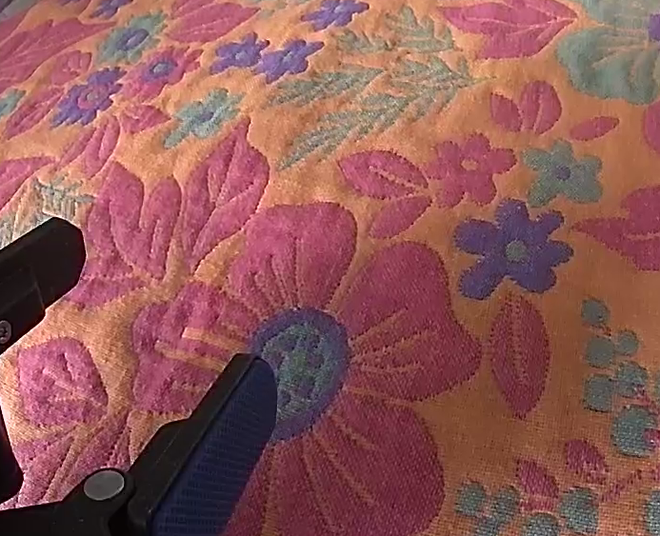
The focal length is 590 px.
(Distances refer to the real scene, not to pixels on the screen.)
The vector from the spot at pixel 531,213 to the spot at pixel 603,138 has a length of 4.2 cm.
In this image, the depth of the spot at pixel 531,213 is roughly 16.3 cm.
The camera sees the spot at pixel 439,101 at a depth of 20.3 cm.
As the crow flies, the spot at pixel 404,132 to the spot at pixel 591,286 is 8.5 cm.
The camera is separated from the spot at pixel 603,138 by 17.4 cm.
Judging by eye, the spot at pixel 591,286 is 14.4 cm from the camera.
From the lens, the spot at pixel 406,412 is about 13.7 cm away.
